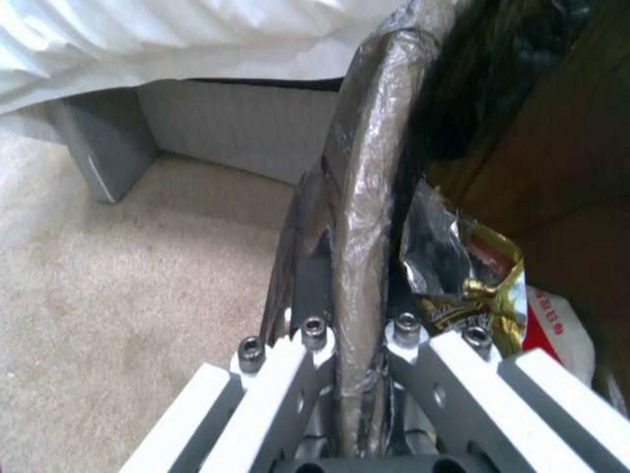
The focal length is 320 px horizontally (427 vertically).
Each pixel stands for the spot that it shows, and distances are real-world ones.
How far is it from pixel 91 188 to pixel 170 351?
1.164 feet

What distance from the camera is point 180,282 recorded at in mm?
511

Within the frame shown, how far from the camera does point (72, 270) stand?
0.537 metres

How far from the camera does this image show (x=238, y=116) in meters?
0.580

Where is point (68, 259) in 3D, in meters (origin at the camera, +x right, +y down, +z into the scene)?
(-0.428, 0.025, 0.553)

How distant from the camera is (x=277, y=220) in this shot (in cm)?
57.7

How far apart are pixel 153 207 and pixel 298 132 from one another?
1.003 ft

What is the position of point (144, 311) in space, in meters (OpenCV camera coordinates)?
(-0.257, 0.081, 0.483)

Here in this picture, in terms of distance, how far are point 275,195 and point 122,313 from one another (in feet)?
0.956

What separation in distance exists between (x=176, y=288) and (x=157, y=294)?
29mm

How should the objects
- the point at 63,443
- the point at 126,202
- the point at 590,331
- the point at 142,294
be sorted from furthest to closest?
1. the point at 126,202
2. the point at 142,294
3. the point at 63,443
4. the point at 590,331

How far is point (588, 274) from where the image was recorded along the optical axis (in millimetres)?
216

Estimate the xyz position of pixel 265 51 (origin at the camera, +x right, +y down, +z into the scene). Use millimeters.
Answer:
(-55, -154, 351)

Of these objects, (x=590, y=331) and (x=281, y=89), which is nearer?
(x=590, y=331)

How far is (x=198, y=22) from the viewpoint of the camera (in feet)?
1.133

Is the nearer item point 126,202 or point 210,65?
point 210,65

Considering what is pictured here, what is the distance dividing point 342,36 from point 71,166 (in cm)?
71.4

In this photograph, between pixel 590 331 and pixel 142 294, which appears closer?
pixel 590 331

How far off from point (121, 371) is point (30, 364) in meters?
0.134

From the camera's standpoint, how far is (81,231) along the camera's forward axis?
0.591 meters

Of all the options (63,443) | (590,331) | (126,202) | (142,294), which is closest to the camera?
(590,331)

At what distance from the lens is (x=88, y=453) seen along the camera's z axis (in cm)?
36.8

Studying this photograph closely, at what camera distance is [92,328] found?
0.471m
